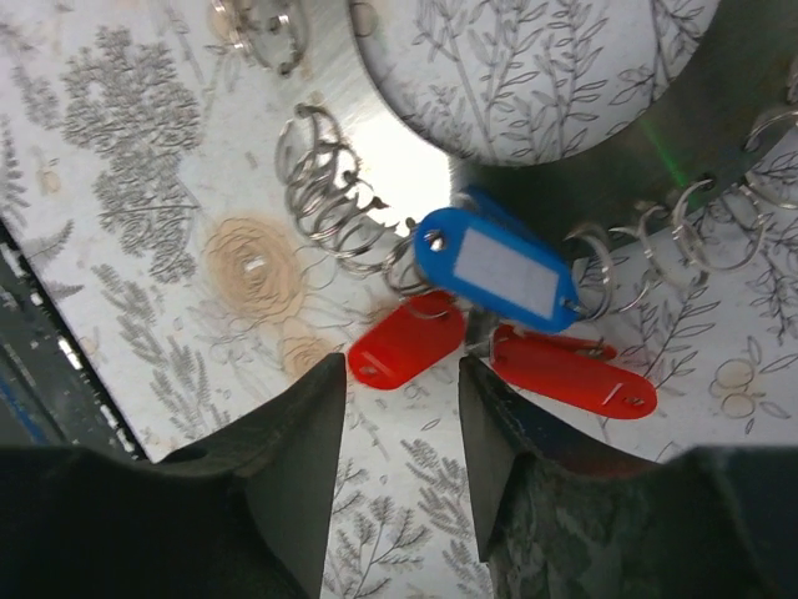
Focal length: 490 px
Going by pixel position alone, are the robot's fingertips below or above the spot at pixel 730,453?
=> above
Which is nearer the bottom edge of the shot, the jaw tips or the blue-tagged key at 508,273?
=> the jaw tips
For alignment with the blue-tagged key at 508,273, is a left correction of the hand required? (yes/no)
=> no
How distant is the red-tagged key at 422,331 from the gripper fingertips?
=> 12 mm
